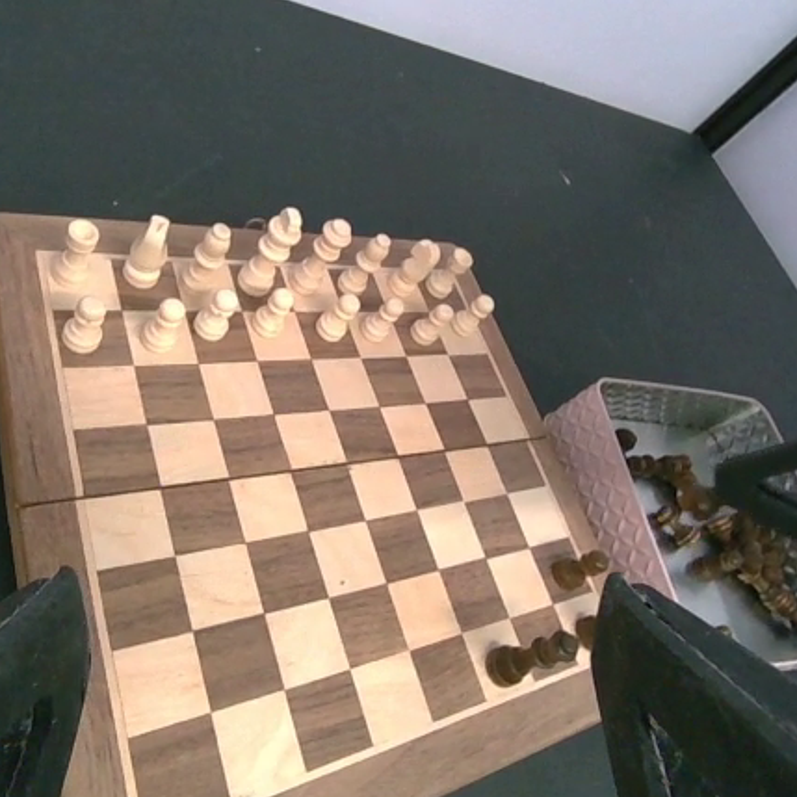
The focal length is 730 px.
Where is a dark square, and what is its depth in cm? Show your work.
Pixel: (326, 706)
Opposite edges: (315, 682), (340, 757)
Span in the image = √((340 - 315)² + (757 - 682)²) = 79 px
True span ≈ 2.9 cm
Depth = focal length · true span / span in the image = 730 · 2.9 / 79 = 26.8 cm
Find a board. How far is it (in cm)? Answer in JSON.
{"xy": [305, 526], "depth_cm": 32.1}
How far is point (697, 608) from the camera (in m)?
0.445
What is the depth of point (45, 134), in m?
0.401
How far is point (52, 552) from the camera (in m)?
0.267
